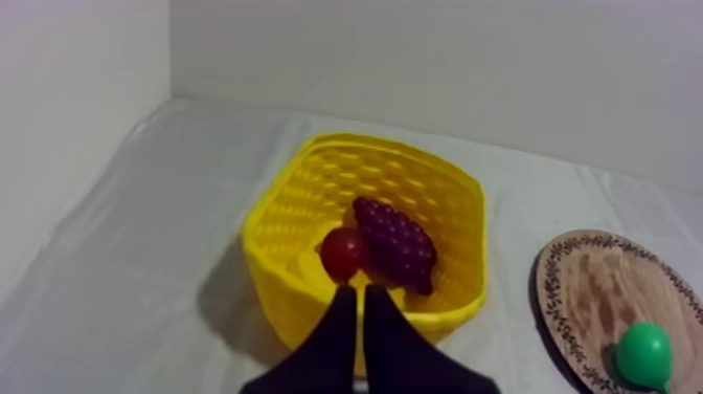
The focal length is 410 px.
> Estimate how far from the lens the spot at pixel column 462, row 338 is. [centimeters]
The depth is 37.5 centimeters.
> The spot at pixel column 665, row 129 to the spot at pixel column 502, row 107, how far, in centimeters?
approx 39.2 centimeters
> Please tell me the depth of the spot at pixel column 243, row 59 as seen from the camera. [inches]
It's roughly 26.1 inches from the lens.
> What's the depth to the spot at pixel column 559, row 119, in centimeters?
About 67.5 centimeters from the camera.
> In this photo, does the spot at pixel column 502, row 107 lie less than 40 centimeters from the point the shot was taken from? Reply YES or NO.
NO.
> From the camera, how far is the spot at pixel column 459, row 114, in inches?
The spot at pixel column 459, row 114 sits about 27.3 inches away.
